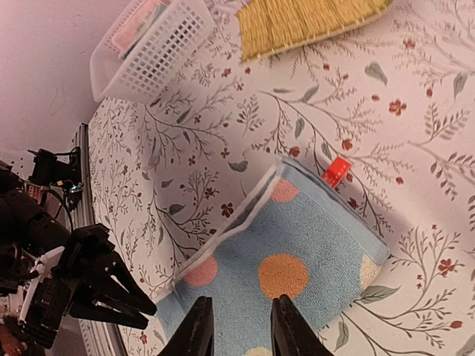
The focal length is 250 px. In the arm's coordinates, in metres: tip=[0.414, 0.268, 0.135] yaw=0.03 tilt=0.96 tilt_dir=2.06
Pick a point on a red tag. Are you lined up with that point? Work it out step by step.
Red tag: pixel (338, 168)
Spot straight below the gripper: (319, 285)
Error right in the picture ≈ 0.027 m
Error up in the picture ≈ 0.095 m
Picture right, in the arm's axes = (cos(yaw), sin(yaw)) = (cos(0.03), sin(0.03)) = (1.000, 0.030)
Picture up, in the arm's axes = (-sin(yaw), cos(yaw)) = (-0.030, 1.000)
Move = error right * picture right + error up * picture up = 0.027 * (1.000, 0.030) + 0.095 * (-0.030, 1.000) = (0.024, 0.096) m
Goal = tip + move = (0.414, 0.268) + (0.024, 0.096) = (0.438, 0.364) m
Length of the move = sqrt(0.024^2 + 0.096^2) = 0.099 m
Lined up (within 0.02 m)? 0.099 >= 0.02, so no
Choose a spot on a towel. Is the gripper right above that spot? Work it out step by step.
Towel: pixel (295, 242)
Spot straight below the gripper: (319, 285)
Error right in the picture ≈ -0.017 m
Error up in the picture ≈ 0.037 m
Picture right, in the arm's axes = (cos(yaw), sin(yaw)) = (cos(0.03), sin(0.03)) = (1.000, 0.030)
Picture up, in the arm's axes = (-sin(yaw), cos(yaw)) = (-0.030, 1.000)
Move = error right * picture right + error up * picture up = -0.017 * (1.000, 0.030) + 0.037 * (-0.030, 1.000) = (-0.018, 0.036) m
Goal = tip + move = (0.414, 0.268) + (-0.018, 0.036) = (0.396, 0.304) m
Length of the move = sqrt((-0.018)^2 + 0.036^2) = 0.040 m
Lined up (within 0.02 m)? 0.040 >= 0.02, so no
